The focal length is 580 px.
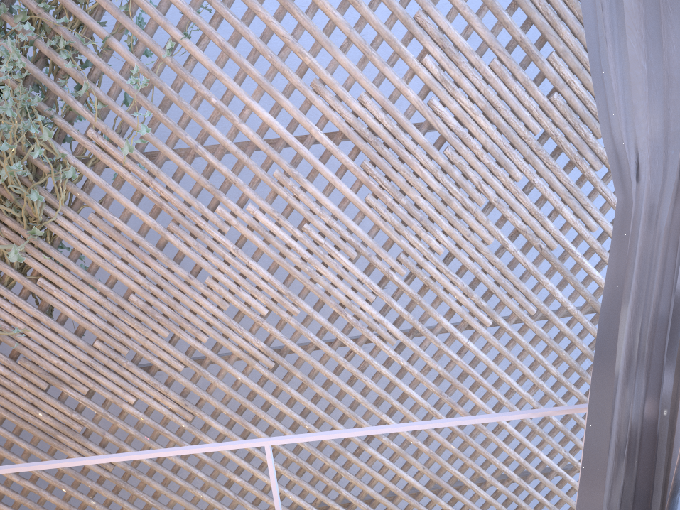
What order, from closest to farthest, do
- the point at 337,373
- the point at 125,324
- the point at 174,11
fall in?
1. the point at 125,324
2. the point at 337,373
3. the point at 174,11

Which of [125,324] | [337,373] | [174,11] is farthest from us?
[174,11]

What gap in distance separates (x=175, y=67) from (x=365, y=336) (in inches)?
45.3

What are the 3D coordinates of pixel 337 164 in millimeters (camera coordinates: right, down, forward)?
(-16, -467, 3737)

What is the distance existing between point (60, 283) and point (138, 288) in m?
0.29

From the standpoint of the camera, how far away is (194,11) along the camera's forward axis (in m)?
2.42

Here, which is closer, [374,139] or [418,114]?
[374,139]

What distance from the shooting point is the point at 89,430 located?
96.2 inches

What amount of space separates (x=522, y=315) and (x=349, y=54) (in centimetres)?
181

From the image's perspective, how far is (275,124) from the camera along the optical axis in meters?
2.45

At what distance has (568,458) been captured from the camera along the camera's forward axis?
2.66 m

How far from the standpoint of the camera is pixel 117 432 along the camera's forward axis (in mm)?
3791

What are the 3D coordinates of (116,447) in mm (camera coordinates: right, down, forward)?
(-1524, 1231, 3794)

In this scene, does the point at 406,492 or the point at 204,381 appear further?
the point at 204,381

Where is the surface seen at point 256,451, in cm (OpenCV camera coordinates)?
(-37, 82, 248)

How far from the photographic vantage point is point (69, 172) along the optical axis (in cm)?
234

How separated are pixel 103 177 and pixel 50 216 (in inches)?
55.7

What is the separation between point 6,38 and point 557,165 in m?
2.03

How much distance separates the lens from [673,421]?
2.56 feet

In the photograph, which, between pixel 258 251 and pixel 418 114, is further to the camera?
pixel 418 114

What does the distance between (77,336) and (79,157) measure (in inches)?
25.2

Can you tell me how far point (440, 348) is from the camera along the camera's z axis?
257 cm

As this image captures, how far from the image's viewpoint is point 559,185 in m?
2.59
